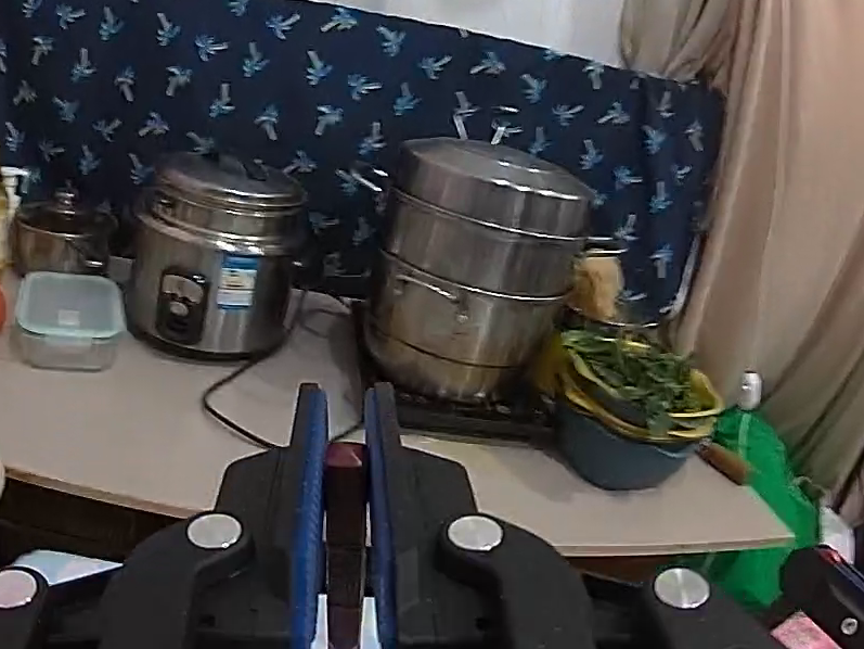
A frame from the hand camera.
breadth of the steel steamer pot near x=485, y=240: 26 cm.
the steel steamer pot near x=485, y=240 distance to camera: 81 cm.
